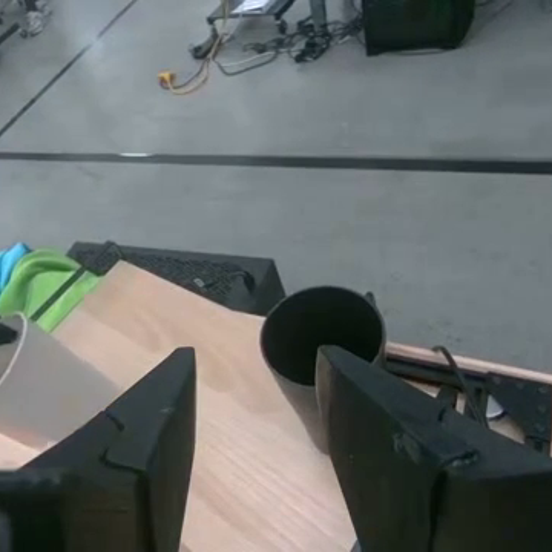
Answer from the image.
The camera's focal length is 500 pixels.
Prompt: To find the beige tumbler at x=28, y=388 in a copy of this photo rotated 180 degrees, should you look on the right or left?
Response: right

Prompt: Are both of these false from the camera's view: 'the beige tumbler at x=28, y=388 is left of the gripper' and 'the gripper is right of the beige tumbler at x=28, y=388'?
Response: no

